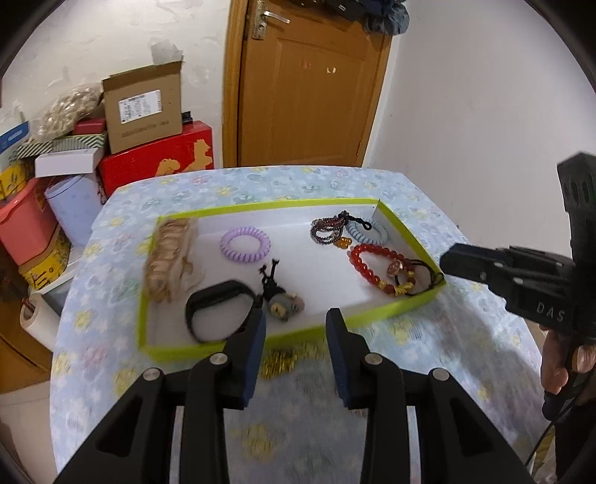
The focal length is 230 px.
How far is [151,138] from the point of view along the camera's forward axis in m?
0.532

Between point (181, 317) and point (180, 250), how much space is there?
0.057m

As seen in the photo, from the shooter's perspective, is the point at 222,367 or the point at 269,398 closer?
the point at 222,367

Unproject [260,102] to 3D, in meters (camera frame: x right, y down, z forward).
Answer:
(-0.137, -0.617, 0.768)

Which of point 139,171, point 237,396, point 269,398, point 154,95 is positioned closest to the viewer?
point 237,396

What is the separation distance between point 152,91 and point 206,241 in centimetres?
58.8

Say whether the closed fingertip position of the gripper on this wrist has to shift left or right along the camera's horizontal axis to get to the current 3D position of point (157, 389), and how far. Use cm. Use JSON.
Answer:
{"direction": "left", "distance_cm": 4.6}

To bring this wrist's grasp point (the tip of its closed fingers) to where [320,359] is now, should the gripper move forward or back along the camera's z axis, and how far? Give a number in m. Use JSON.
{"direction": "forward", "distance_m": 0.037}

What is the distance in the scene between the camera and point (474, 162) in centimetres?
81.1

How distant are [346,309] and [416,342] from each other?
78 millimetres

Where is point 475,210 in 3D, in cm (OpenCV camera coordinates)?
(93.9, -23.7, 89.9)

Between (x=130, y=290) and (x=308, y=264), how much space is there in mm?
187

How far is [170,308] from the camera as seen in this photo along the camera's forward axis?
17.7 centimetres

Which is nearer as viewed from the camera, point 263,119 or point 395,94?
point 263,119

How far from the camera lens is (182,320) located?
0.563ft

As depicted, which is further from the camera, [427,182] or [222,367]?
[427,182]

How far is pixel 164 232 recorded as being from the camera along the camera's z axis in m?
0.178

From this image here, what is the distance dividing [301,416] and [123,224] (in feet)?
1.008

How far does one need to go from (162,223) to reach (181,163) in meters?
0.596

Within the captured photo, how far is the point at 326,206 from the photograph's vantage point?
274 mm

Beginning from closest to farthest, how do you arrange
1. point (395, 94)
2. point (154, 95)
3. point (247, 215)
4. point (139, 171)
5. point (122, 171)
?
1. point (247, 215)
2. point (154, 95)
3. point (122, 171)
4. point (139, 171)
5. point (395, 94)

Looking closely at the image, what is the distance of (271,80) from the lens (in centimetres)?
71.4

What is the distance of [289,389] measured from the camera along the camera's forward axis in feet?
0.485

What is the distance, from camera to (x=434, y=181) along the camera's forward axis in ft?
3.487

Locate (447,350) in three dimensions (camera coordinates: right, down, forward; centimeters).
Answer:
(15.2, 9.5, 17.7)

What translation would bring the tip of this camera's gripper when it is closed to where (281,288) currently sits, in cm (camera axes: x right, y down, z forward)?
(-1.1, -0.7, 6.2)

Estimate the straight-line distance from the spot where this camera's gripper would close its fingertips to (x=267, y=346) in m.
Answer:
0.047
